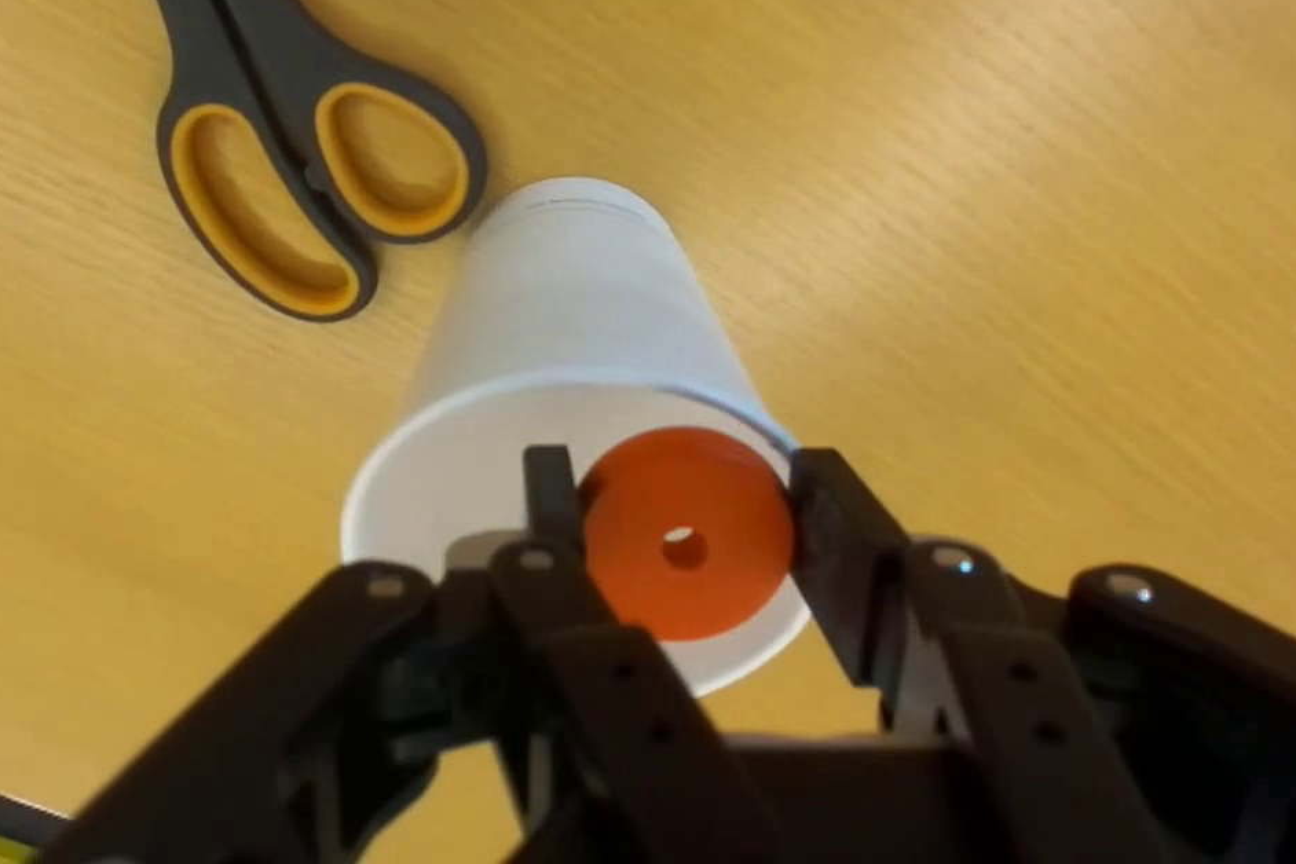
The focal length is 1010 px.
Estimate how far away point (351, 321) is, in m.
0.28
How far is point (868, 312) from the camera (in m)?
0.27
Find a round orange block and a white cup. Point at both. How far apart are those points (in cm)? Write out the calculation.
Round orange block: at (718, 530), depth ~ 15.9 cm
White cup: at (581, 301), depth ~ 18.0 cm
Difference across the image ~ 4.3 cm
Depth difference = 18.0 - 15.9 = 2.1 cm
Total distance = sqrt(difference across the image**2 + depth difference**2) = sqrt(4.3**2 + 2.1**2) = 4.8 cm
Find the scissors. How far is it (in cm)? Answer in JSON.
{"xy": [292, 61], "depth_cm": 23.1}
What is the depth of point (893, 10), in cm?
22.6
